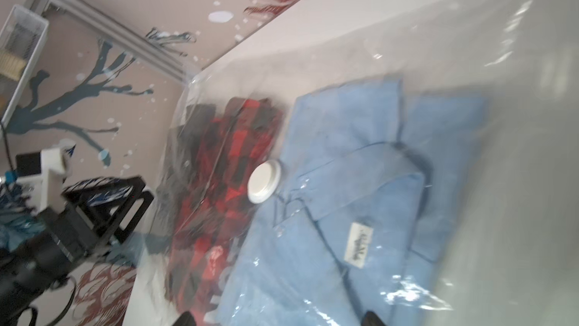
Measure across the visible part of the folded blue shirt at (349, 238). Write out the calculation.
Physical span: about 17.6 cm
Opposite edges: (261, 203), (437, 273)
Span in the image = sqrt((437 - 261)^2 + (273 - 203)^2) = 189 px
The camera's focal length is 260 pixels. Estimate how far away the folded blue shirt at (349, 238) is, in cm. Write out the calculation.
Depth = focal length * physical span / span in the image = 260 * 17.6 / 189 = 24.2 cm
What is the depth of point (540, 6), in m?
0.192
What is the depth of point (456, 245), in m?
0.185
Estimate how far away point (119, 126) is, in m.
0.688
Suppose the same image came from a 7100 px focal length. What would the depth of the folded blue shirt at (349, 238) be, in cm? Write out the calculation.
Depth = focal length * physical span / span in the image = 7100 * 17.6 / 189 = 661.2 cm
